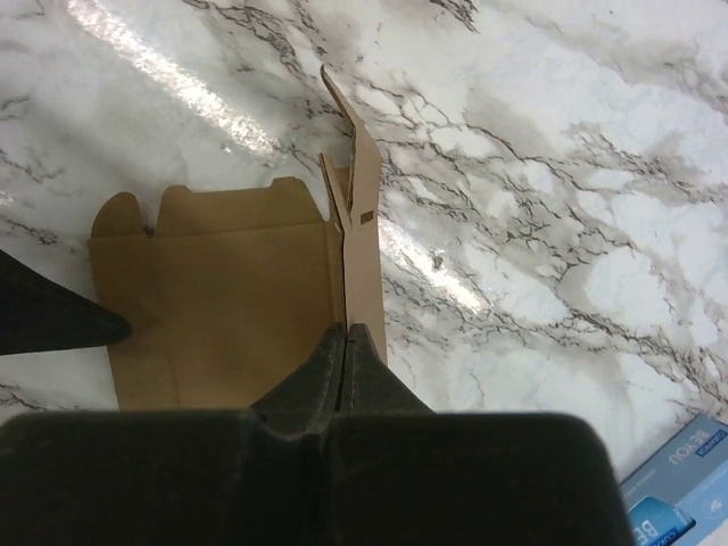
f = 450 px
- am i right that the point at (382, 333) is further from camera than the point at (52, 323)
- Yes
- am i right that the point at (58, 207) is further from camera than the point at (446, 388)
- No
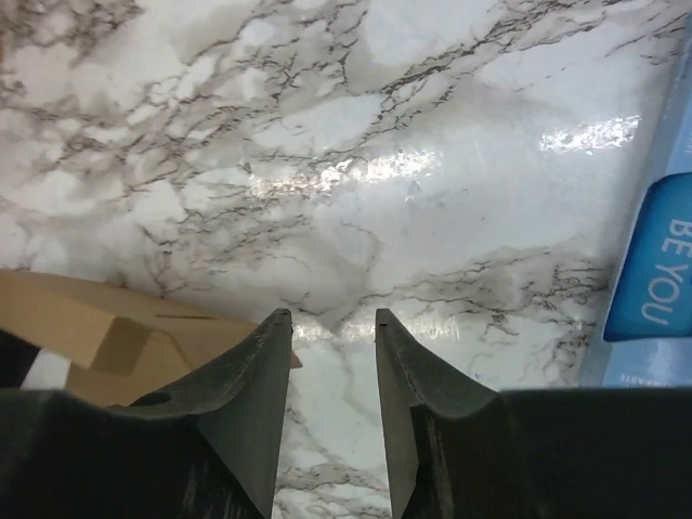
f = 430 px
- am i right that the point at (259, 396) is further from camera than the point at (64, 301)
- No
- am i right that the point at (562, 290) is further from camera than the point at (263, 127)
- No
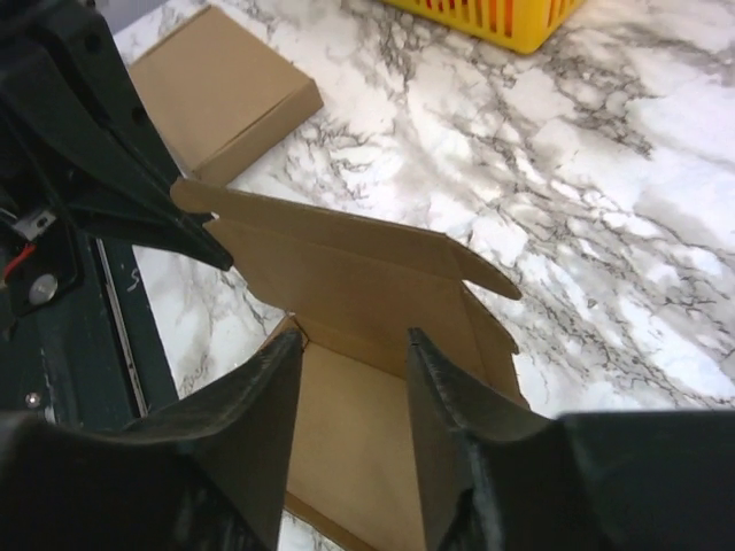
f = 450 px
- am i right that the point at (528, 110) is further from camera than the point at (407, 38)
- No
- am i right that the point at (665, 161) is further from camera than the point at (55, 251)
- No
